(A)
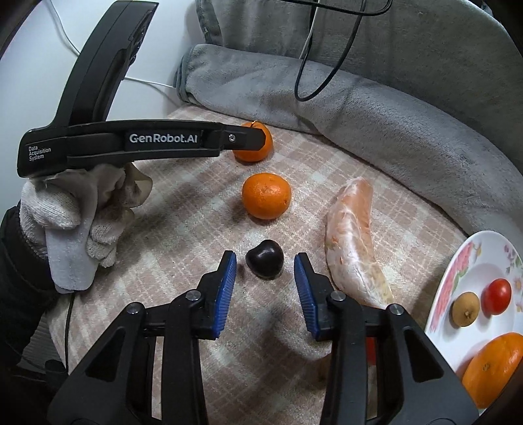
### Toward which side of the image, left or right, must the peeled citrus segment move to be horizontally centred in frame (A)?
left

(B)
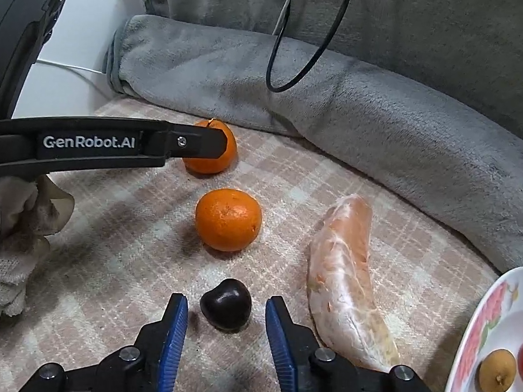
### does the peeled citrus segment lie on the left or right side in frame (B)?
right

